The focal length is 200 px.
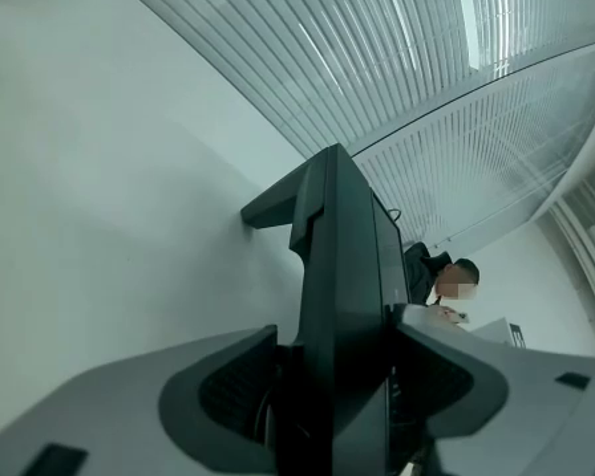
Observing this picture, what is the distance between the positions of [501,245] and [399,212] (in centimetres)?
211.9

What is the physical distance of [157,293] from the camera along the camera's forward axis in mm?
106

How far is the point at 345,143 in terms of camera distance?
0.465 metres

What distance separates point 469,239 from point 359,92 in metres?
1.587

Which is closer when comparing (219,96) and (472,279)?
(219,96)

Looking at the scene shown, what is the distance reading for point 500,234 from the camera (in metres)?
1.417

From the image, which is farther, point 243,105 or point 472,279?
point 472,279

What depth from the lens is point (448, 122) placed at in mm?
407

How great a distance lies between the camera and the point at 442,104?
0.342 m

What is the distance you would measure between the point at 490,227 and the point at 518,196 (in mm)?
406

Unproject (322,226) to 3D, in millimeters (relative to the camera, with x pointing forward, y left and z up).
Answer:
(111, -14, 7)

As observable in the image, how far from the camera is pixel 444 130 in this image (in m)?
0.430

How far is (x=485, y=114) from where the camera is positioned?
0.375m

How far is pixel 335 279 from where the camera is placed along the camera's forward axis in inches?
3.86

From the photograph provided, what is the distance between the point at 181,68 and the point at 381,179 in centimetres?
57.1

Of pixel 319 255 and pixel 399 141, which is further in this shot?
pixel 399 141

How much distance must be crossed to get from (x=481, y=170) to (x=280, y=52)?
0.845 meters

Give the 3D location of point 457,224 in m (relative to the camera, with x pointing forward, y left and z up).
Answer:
(0.977, -0.960, 0.073)

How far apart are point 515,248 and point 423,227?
184.0 cm

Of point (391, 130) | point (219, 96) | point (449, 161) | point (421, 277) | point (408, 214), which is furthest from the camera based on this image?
point (421, 277)

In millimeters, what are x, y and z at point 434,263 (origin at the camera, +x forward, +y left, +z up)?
(969, -771, -154)

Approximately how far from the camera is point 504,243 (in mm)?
1543

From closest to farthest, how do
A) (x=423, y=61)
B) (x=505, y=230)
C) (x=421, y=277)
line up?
(x=423, y=61) < (x=421, y=277) < (x=505, y=230)
